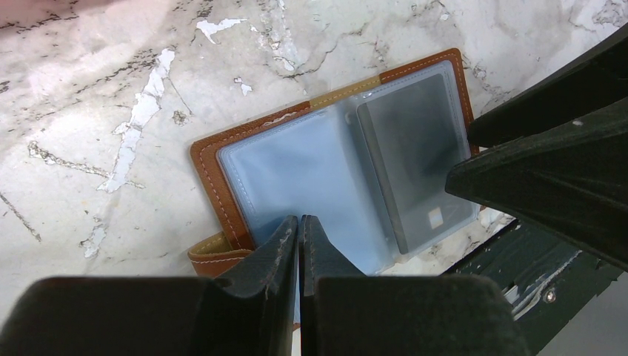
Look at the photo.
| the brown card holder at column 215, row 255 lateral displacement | Left: 0.036 meters. |
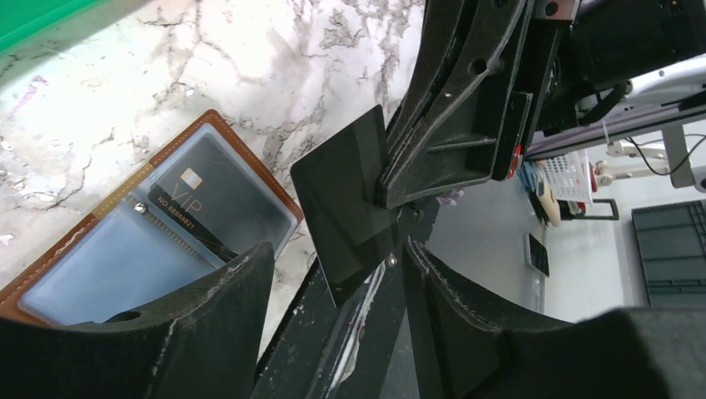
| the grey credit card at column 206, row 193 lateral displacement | Left: 0.082 meters. |
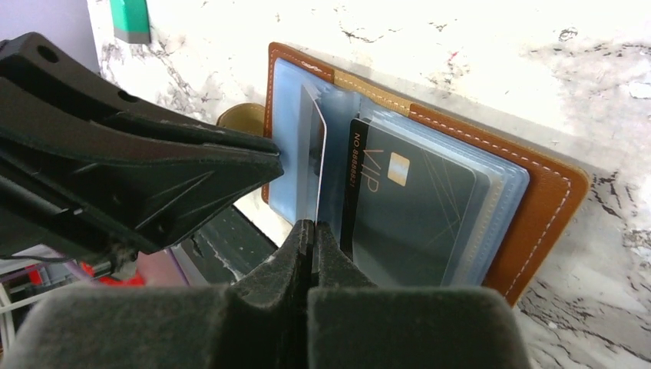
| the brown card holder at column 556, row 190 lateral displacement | Right: 0.072 meters. |
